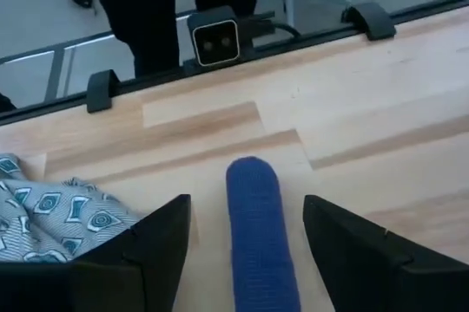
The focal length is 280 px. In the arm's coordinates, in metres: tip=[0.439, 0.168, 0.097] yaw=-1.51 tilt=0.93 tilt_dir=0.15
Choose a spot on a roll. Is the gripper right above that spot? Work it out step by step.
Roll: pixel (260, 234)
Where the gripper would land: (251, 251)
Offset right in the image ≈ 0.007 m
Offset up in the image ≈ 0.011 m
Image right, in the arm's axes = (cos(yaw), sin(yaw)) = (cos(-1.51), sin(-1.51)) = (0.061, -0.998)
Image up, in the arm's axes = (-sin(yaw), cos(yaw)) = (0.998, 0.061)
Move = offset right × image right + offset up × image up = 0.007 × (0.061, -0.998) + 0.011 × (0.998, 0.061) = (0.011, -0.006) m
Goal = tip + move = (0.439, 0.168) + (0.011, -0.006) = (0.450, 0.162) m
Length of the move = √(0.011² + (-0.006)²) = 0.013 m
Lined up (within 0.02 m)? 0.013 < 0.02, so yes
